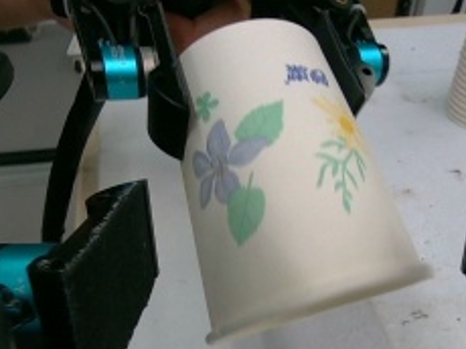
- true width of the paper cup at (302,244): 0.050 meters
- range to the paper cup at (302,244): 0.097 meters
